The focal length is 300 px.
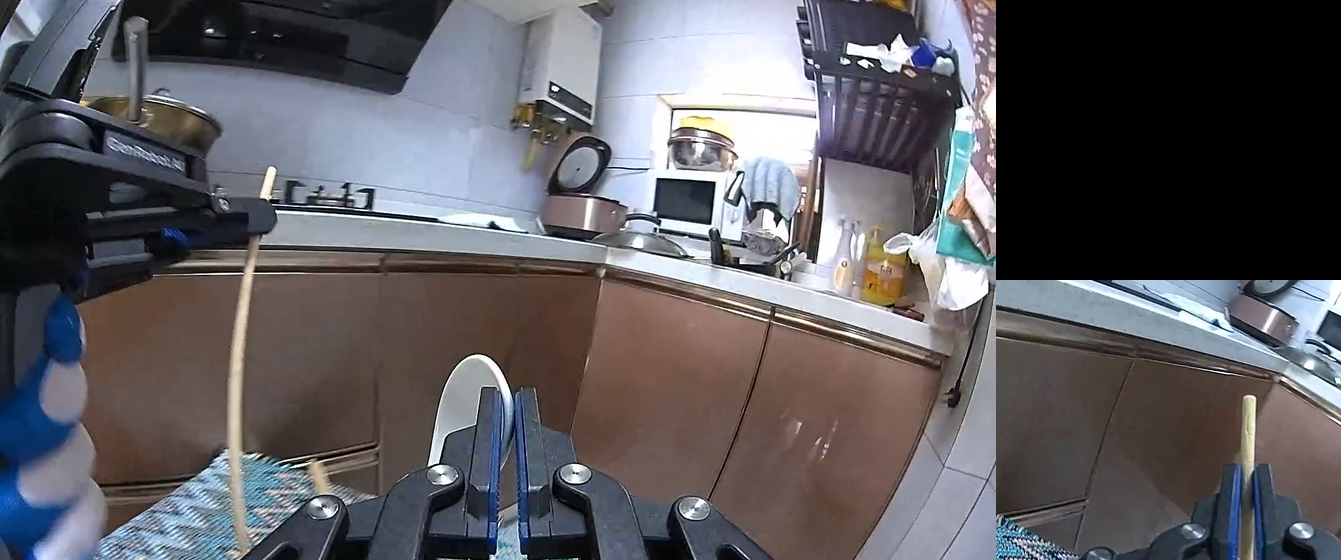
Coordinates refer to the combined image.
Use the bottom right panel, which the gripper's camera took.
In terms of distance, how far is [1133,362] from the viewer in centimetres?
47.0

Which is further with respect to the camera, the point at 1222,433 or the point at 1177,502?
the point at 1177,502

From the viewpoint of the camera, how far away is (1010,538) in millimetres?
374

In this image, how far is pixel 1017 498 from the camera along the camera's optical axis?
0.455m

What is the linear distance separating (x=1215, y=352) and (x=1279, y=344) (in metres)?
0.764

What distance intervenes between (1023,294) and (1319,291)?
1459mm

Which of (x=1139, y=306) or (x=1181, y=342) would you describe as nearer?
(x=1139, y=306)

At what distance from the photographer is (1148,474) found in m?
0.709

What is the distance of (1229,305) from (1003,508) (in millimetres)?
1344

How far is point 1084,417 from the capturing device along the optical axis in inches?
18.49

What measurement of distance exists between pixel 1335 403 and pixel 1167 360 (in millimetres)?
571

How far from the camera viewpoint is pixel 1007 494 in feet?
1.422

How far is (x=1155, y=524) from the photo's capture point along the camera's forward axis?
0.908 metres

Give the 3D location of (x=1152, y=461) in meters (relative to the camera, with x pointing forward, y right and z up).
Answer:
(0.689, -0.038, -0.094)

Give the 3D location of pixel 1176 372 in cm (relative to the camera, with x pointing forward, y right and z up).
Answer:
(56.0, 1.4, 8.8)

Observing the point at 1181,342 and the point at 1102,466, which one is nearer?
the point at 1181,342

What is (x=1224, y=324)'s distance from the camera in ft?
2.480
